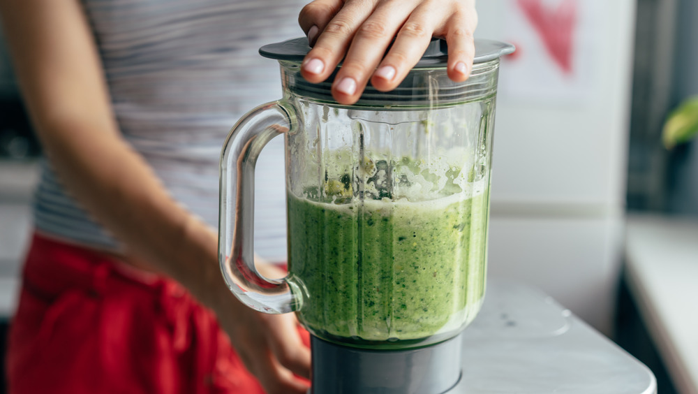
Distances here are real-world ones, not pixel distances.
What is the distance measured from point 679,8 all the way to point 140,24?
1586mm

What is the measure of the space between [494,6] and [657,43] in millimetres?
569

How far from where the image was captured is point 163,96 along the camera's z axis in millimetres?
772

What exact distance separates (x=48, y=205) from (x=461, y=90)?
65cm

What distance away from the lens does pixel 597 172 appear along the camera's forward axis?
5.28ft

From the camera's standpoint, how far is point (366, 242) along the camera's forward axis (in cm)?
40

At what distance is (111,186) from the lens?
0.62 meters

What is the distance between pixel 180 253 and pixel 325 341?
171 mm

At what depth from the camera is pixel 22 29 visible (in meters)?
0.74

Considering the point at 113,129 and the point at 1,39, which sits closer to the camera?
the point at 113,129

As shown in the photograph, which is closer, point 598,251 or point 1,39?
point 598,251

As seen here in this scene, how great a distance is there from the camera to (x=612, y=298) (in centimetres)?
165

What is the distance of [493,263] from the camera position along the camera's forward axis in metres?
1.68

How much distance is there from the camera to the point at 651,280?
4.13 ft

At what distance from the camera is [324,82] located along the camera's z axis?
380 millimetres

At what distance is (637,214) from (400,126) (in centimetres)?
171

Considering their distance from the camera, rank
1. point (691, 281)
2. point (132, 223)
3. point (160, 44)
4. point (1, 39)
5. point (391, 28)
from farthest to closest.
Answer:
point (1, 39)
point (691, 281)
point (160, 44)
point (132, 223)
point (391, 28)

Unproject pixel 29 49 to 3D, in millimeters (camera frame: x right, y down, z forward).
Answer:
(-377, -174, 736)

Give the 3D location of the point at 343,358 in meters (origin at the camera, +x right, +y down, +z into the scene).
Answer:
(0.00, 0.12, 0.45)

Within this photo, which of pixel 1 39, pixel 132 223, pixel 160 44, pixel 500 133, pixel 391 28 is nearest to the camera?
pixel 391 28

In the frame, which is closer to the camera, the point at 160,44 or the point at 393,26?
the point at 393,26

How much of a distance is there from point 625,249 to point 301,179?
4.56ft

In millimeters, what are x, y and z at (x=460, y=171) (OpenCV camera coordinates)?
(71, -16, 401)
